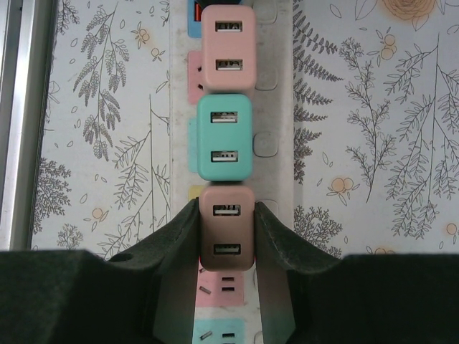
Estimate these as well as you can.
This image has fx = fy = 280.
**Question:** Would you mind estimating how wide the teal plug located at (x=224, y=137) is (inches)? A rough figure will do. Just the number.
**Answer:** 1

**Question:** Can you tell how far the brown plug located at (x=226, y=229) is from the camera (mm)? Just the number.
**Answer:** 128

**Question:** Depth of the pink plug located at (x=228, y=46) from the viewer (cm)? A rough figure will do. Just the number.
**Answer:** 13

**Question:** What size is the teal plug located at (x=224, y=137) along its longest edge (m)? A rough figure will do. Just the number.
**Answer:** 0.04

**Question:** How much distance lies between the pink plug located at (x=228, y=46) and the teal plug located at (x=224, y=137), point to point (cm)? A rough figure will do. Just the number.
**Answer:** 4

